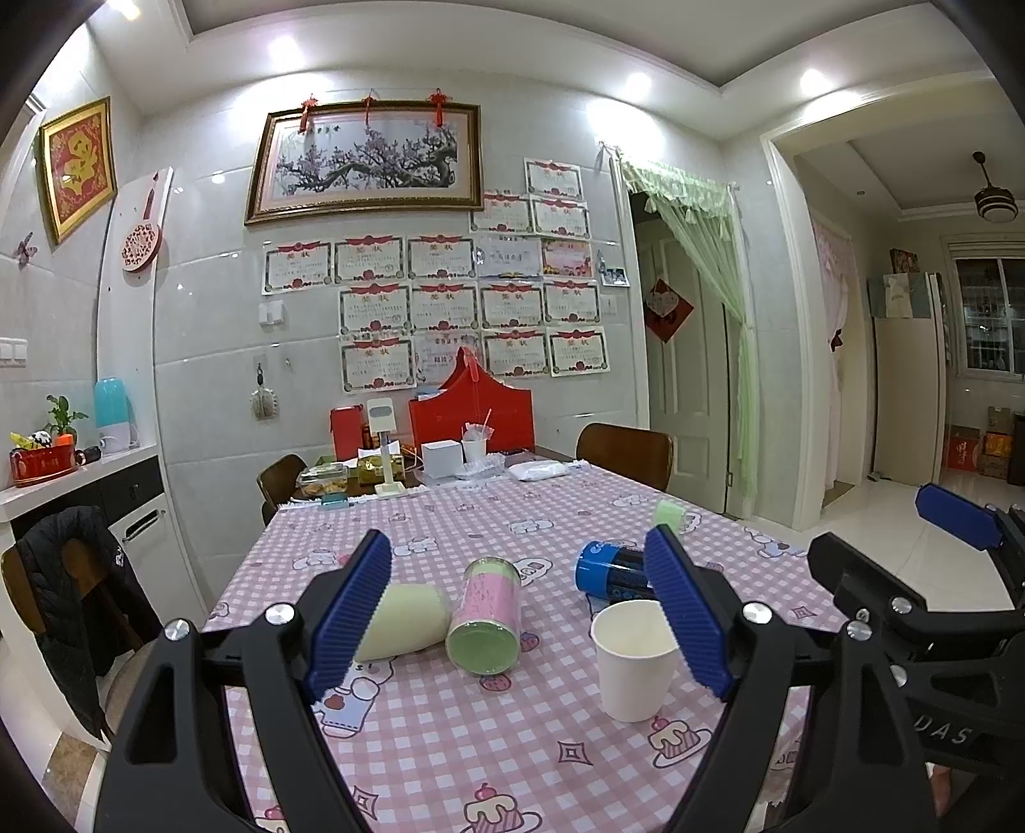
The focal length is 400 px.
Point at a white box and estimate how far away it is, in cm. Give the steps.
Position in the image: (442, 458)
Edges: (423, 462), (462, 455)
Apparent size = √((462 - 423)² + (462 - 455)²) = 40 px
Real size ≈ 11.5 cm
Distance = focal length · real size / apparent size = 400 · 11.5 / 40 = 115.0 cm
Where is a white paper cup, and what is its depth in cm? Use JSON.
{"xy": [642, 687], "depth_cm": 23.1}
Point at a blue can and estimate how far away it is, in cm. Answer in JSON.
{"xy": [610, 571], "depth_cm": 41.5}
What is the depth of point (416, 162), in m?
1.327
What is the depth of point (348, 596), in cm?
8.5
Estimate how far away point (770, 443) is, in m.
2.074
